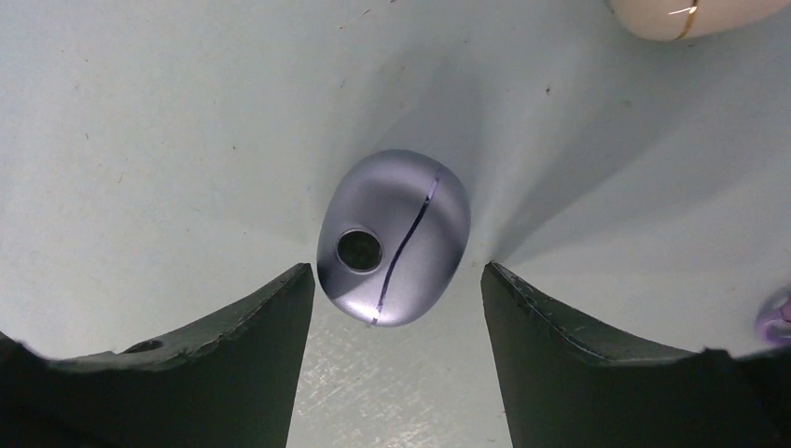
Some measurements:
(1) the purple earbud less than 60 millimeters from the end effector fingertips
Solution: no
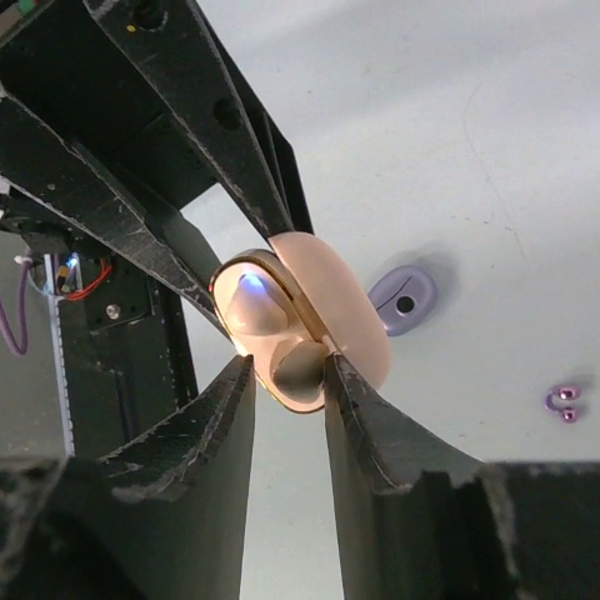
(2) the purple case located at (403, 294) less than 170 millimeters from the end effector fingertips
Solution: no
